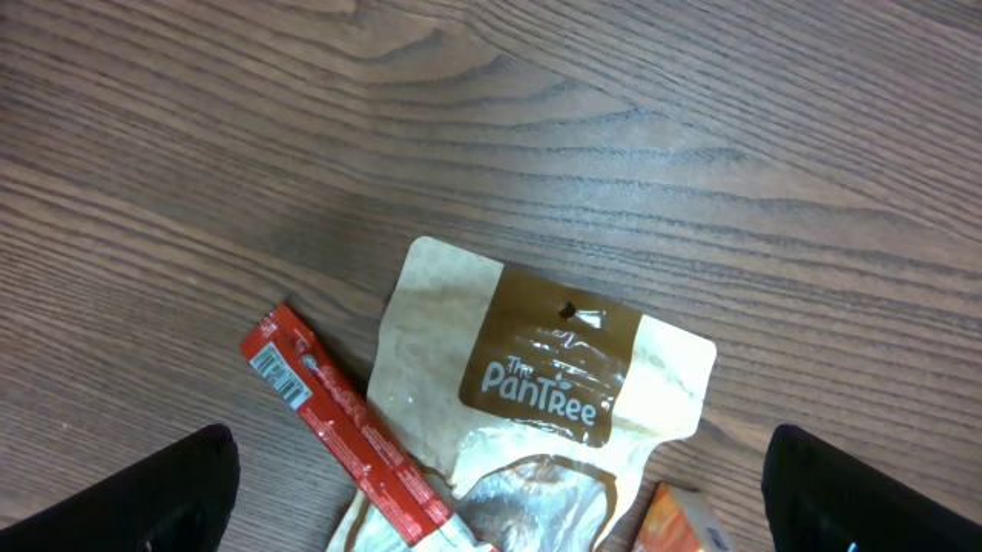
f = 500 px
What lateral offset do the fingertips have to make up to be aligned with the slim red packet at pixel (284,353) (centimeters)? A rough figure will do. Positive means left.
10
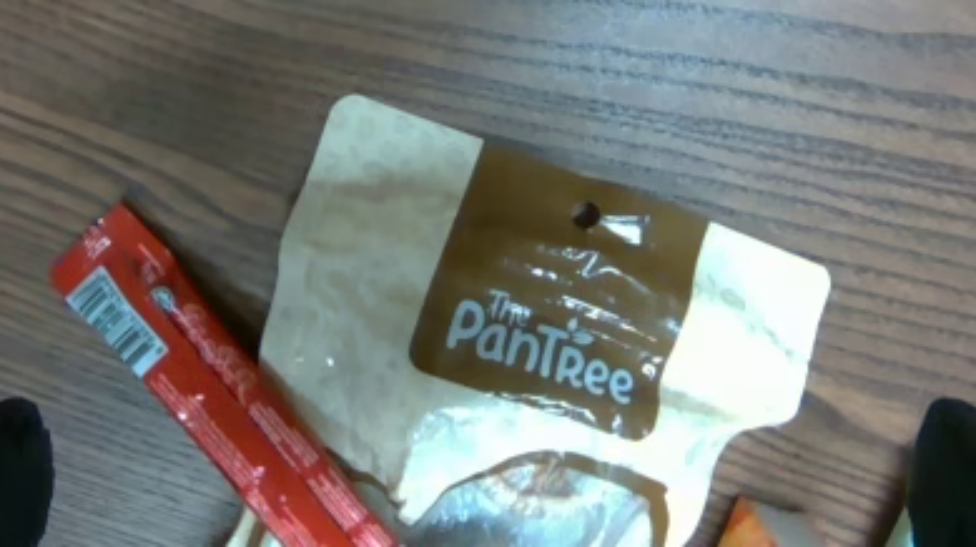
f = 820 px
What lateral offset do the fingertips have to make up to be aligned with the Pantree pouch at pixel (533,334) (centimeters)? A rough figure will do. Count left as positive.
-2
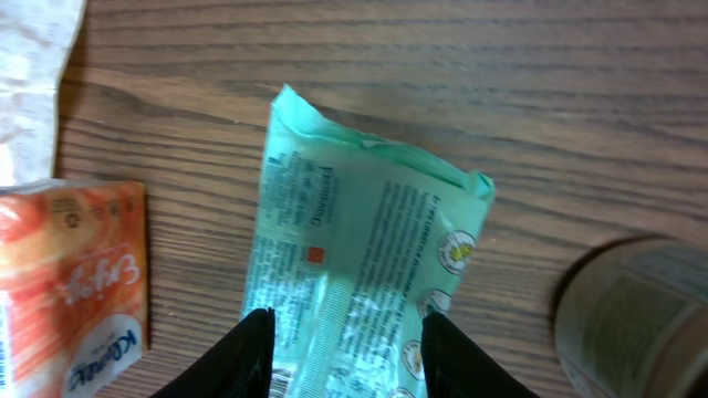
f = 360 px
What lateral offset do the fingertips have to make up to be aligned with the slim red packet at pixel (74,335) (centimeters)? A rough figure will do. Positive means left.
9
